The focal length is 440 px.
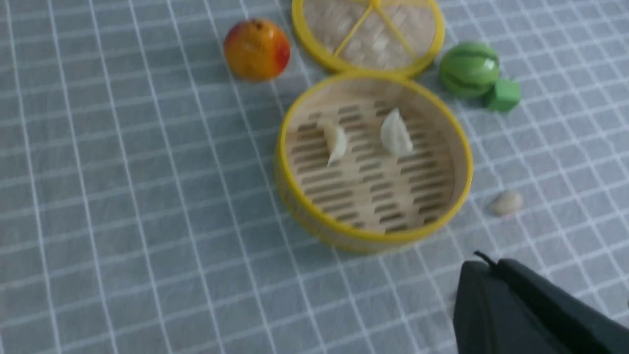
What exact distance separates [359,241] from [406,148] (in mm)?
131

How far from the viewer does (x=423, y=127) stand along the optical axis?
0.54 meters

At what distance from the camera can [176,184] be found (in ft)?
1.61

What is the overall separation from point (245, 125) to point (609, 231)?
1.594 ft

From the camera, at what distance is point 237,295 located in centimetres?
46.0

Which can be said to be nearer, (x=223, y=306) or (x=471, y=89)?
(x=223, y=306)

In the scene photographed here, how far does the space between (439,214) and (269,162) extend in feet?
0.66

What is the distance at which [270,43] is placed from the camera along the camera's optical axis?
51.1cm

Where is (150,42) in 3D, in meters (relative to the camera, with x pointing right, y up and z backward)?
(-0.207, 0.173, -0.551)

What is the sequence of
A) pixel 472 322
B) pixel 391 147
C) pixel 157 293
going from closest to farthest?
pixel 472 322 < pixel 157 293 < pixel 391 147

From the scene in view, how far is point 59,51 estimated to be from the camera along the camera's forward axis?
1.741ft

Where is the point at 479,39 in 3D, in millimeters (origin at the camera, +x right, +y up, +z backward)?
(238, 212, -658)

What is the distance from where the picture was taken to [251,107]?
54.2cm

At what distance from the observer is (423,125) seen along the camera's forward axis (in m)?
0.54

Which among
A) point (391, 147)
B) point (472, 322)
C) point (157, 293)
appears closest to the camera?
point (472, 322)

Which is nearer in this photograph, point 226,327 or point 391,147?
point 226,327

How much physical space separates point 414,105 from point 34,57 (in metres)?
0.45

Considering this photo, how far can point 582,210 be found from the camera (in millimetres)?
586

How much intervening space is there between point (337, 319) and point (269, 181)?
170 mm

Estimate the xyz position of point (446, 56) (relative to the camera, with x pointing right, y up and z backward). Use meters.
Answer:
(0.160, 0.156, -0.551)

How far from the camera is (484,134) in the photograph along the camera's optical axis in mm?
604

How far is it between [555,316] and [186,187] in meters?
0.45

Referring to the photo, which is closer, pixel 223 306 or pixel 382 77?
pixel 223 306
